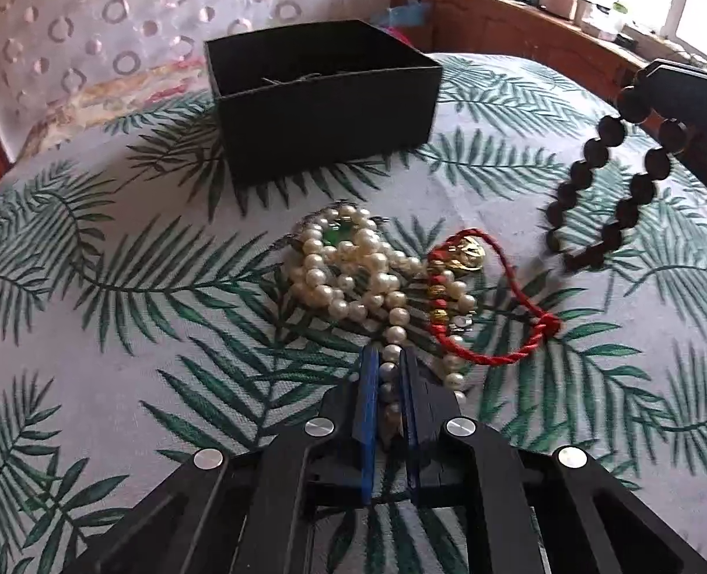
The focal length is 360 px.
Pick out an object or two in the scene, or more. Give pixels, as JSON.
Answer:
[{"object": "pearl necklace", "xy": [352, 268]}, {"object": "red cord bracelet", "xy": [483, 303]}]

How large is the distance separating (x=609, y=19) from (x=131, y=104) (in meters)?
1.872

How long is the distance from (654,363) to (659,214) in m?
0.142

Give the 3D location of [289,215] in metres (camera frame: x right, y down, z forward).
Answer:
(-0.033, -0.035, 0.176)

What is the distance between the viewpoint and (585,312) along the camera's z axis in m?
0.145

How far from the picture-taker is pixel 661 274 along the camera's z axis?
6.32 inches

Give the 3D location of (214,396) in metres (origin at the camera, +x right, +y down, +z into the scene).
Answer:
(-0.052, 0.041, 0.122)

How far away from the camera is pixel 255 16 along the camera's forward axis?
148.9cm

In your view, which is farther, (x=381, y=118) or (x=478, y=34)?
(x=478, y=34)

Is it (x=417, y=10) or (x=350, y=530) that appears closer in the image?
(x=350, y=530)

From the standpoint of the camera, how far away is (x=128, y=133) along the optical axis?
0.763ft

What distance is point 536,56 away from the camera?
109.8 centimetres

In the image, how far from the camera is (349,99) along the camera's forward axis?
0.168 m

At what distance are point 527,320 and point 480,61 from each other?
347 mm

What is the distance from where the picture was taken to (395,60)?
0.207 meters

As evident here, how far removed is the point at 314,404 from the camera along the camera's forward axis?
0.402ft

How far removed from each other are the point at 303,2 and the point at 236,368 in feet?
6.987

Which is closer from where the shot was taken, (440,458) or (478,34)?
(440,458)
